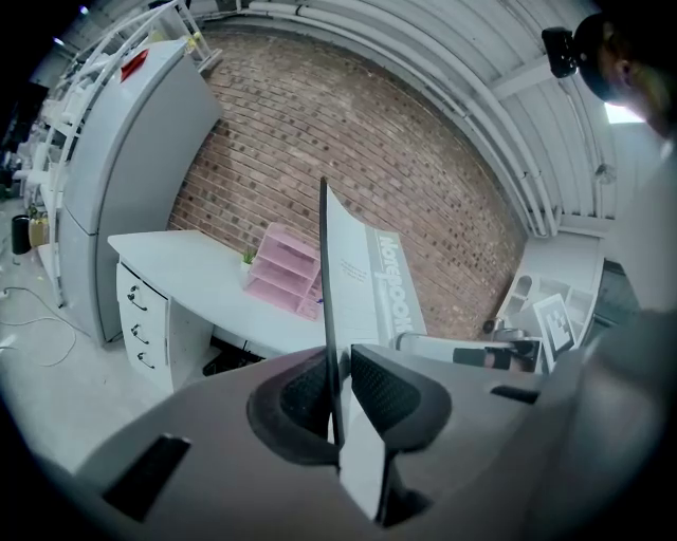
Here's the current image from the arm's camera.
- The point at (455, 204) is how far from the point at (417, 222)?
Options: 27.8 inches | 17.0 inches
- 17.0 inches
- How much distance separates the camera from the point at (417, 222)?
Options: 21.3 inches | 157.7 inches | 80.9 inches | 41.5 inches
- 41.5 inches
- The point at (292, 194) to the point at (291, 172), how far?
Options: 5.3 inches | 2.6 inches
- 5.3 inches
- Can you tell how far the point at (311, 316) is from the camera?
Options: 16.8 inches | 36.1 inches | 24.7 inches
- 24.7 inches
- What's the distance to the point at (331, 167) from the camera position?
Options: 13.6 inches | 8.6 inches | 34.1 inches | 21.5 inches
- 34.1 inches
- Which sits further from the lens, the point at (455, 204) or the point at (392, 293)?
Options: the point at (455, 204) | the point at (392, 293)
- the point at (455, 204)
